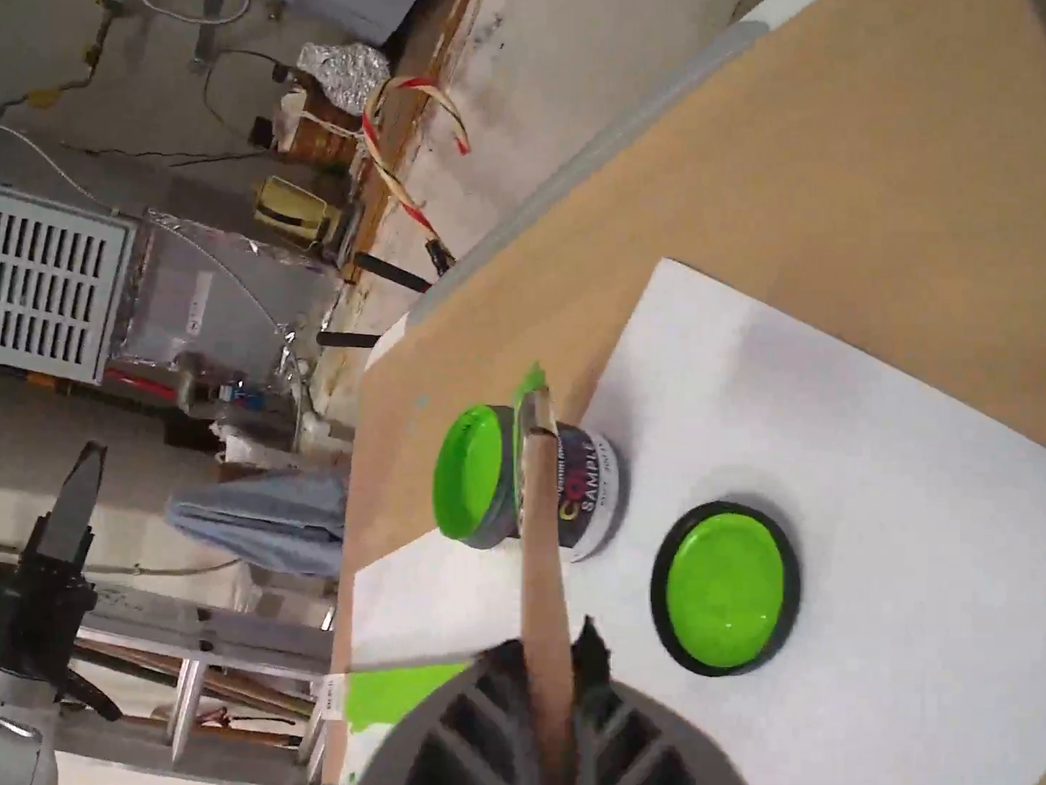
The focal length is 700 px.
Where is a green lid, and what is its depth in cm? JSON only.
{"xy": [728, 573], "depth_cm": 29.2}
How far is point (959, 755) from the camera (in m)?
0.207
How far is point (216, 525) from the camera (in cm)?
134.8
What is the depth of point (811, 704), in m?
0.254
